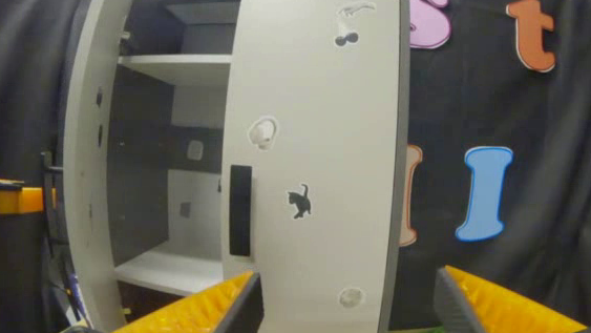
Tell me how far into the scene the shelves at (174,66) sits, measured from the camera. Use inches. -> 21.7 inches, roughly.
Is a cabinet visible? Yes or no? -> Yes.
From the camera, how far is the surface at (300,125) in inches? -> Maybe 19.4 inches.
